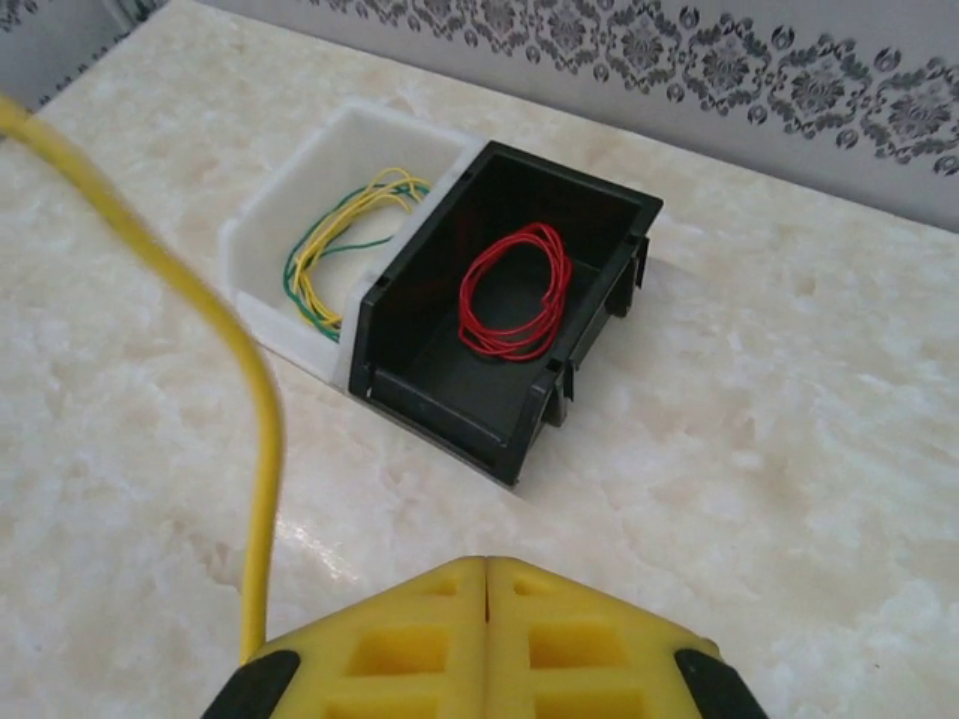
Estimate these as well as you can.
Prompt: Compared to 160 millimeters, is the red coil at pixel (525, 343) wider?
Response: no

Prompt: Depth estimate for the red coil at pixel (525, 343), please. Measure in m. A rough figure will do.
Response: 0.38 meters

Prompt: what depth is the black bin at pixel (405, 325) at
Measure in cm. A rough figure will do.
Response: 37 centimeters

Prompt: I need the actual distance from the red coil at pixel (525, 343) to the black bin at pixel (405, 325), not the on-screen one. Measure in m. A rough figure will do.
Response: 0.08 meters

